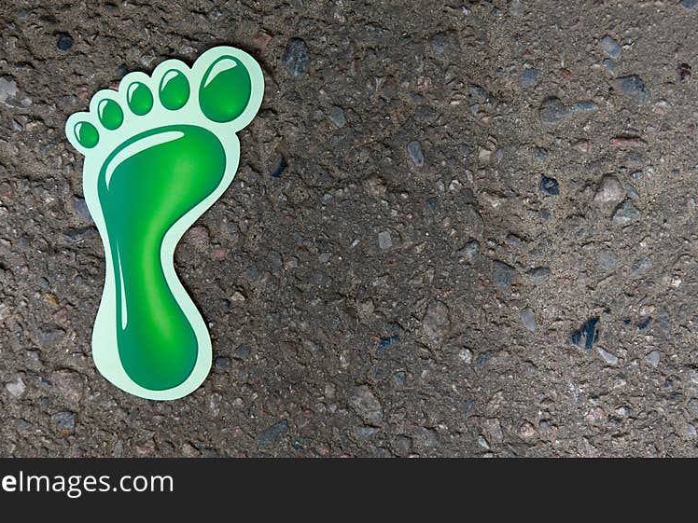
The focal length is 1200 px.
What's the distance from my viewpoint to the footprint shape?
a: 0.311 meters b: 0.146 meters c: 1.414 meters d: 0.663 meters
d

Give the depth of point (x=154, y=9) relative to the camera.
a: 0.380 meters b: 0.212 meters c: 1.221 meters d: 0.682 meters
d

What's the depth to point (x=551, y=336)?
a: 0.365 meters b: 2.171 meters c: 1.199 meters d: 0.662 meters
d

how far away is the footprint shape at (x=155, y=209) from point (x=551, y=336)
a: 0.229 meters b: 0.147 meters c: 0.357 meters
a

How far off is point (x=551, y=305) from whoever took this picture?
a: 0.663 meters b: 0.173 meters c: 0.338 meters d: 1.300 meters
a

